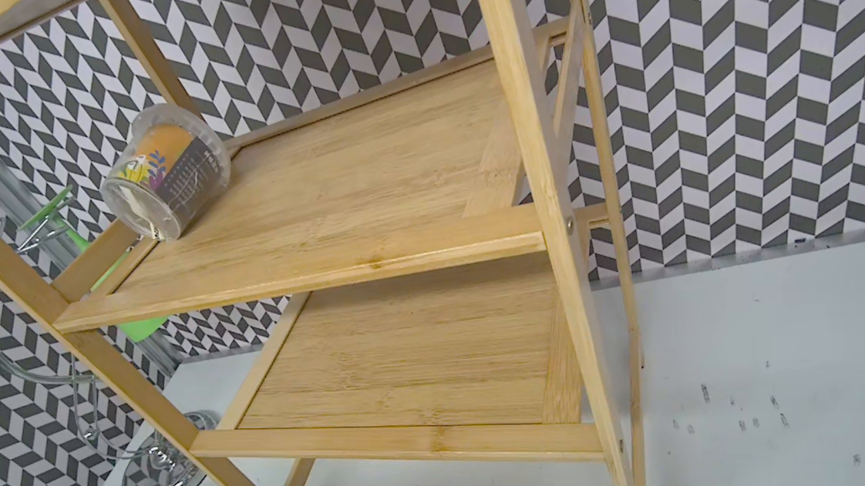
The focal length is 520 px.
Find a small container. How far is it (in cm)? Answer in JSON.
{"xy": [166, 172], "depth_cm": 35.3}
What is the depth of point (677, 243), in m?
0.57
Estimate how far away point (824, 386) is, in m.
0.42
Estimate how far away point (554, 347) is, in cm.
34.2
